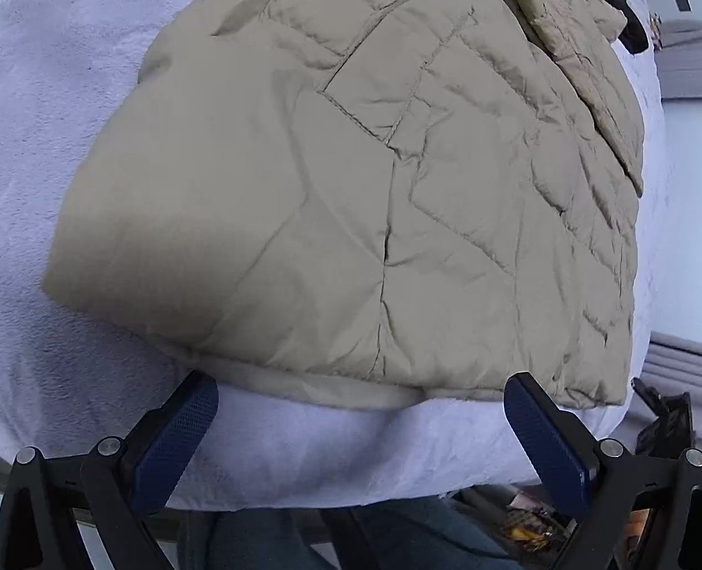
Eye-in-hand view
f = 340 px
Q: Guess how far the spot at column 591, row 37 is from the lens.
A: 25.3 centimetres.
Q: What's the 3D distance the spot at column 433, row 346 to the spot at column 212, row 448?
A: 10.5 centimetres.
Q: Could you estimate how far the spot at column 441, row 274 is from the camera?
A: 15.7 centimetres.
